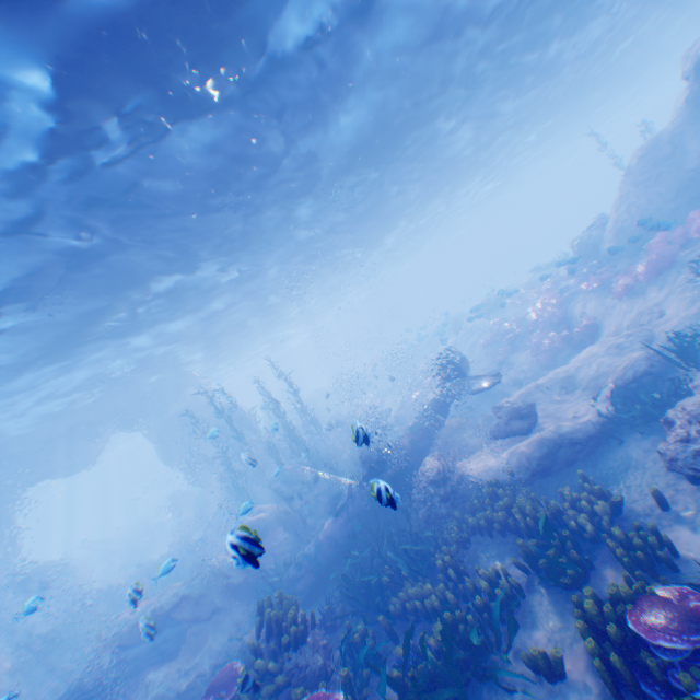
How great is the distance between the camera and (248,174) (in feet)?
40.6

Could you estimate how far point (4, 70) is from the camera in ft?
19.5

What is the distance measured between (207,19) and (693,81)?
62.4 feet

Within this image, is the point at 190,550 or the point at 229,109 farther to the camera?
the point at 190,550

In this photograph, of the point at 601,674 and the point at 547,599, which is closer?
the point at 601,674

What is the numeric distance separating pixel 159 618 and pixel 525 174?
56.7m

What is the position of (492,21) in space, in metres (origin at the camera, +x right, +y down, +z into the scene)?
(5.14, -11.84, 12.61)

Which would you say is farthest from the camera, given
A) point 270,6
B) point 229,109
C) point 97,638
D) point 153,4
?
point 97,638

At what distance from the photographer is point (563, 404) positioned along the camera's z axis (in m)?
11.2

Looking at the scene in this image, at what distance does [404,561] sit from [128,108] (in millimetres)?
12089

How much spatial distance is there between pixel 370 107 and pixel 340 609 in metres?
16.1

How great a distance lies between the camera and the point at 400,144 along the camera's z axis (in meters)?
17.3

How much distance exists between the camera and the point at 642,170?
16859 mm

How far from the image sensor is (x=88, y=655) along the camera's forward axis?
47.0 feet

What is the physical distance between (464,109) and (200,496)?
1398 inches

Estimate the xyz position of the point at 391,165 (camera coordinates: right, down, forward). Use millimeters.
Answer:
(2206, -9914, 18828)

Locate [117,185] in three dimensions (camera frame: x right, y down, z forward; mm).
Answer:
(-6298, -4461, 9484)

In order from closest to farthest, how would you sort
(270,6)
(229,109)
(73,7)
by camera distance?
1. (73,7)
2. (270,6)
3. (229,109)

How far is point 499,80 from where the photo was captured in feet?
56.3

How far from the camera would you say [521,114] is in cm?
2367

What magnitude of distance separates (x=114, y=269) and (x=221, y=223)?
4.29 metres

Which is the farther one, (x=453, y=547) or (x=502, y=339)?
(x=502, y=339)

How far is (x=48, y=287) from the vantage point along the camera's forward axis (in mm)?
11578
